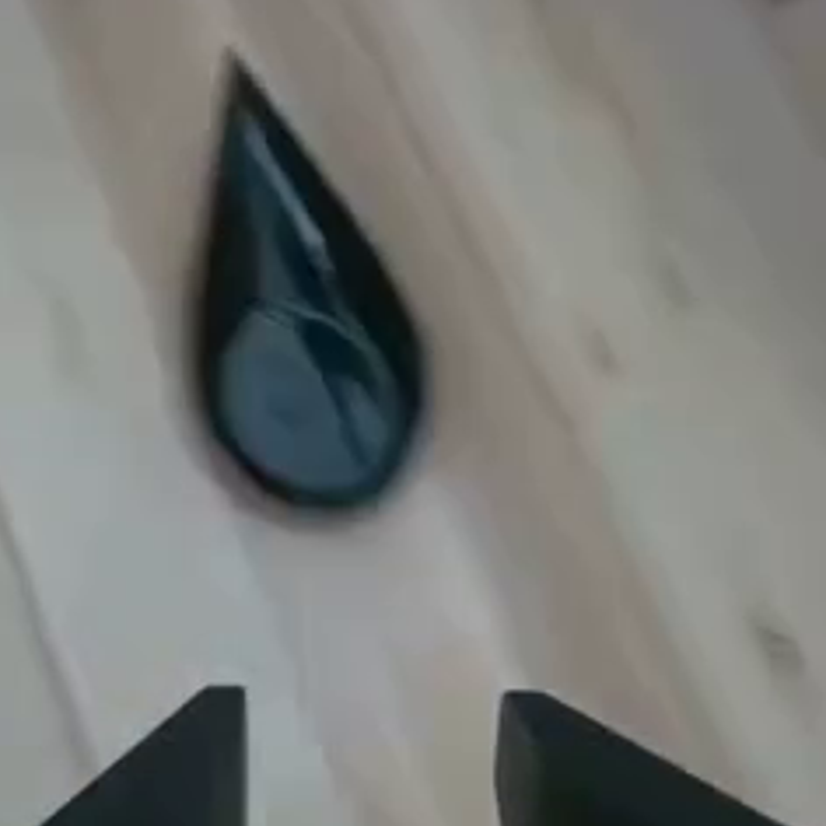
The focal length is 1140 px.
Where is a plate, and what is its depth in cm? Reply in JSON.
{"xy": [302, 309], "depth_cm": 25.0}
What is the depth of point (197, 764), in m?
0.086
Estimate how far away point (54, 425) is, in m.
0.243
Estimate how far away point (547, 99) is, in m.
0.277
